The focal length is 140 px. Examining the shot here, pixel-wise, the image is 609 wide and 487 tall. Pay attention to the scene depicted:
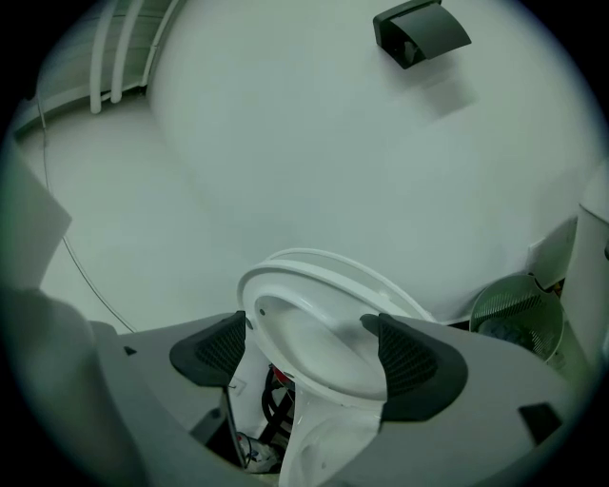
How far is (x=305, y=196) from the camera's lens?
0.469 metres

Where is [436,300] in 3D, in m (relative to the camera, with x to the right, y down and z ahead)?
(0.486, 0.214, 0.412)

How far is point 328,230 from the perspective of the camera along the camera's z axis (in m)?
0.497

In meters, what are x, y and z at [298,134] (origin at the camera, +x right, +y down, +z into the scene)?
(-0.026, -0.324, 0.367)

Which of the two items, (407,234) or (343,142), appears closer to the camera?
(343,142)

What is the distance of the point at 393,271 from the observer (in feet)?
1.484

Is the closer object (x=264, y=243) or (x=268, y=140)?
(x=268, y=140)

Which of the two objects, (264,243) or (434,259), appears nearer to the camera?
(434,259)

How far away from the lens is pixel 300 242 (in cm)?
56.5

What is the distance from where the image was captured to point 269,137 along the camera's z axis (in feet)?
1.323

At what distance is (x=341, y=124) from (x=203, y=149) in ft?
2.194

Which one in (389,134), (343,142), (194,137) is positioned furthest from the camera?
(194,137)

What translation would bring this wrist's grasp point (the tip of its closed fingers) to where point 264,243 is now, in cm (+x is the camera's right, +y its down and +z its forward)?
(-18.9, -5.1, 53.1)

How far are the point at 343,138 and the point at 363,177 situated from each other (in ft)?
0.394

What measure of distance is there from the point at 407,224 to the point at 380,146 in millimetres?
228

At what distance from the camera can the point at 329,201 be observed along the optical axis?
442 millimetres

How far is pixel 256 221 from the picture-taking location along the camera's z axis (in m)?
0.604

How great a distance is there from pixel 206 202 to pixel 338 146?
0.693 metres

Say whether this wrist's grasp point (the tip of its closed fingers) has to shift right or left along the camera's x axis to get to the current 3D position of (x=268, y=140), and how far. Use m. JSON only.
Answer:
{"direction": "left", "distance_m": 0.121}

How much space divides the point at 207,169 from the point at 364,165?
72.0 cm

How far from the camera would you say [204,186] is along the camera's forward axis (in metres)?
0.643

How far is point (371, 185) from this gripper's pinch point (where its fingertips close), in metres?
0.380

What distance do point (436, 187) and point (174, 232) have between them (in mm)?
1106

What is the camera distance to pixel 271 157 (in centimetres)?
44.2

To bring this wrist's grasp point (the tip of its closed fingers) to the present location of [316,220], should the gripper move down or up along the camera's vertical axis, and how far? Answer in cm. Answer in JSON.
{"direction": "up", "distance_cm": 13.5}

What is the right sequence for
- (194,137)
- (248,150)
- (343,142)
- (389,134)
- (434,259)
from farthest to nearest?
(194,137)
(248,150)
(434,259)
(343,142)
(389,134)

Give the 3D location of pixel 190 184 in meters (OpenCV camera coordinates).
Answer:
(-0.664, -0.339, 0.653)
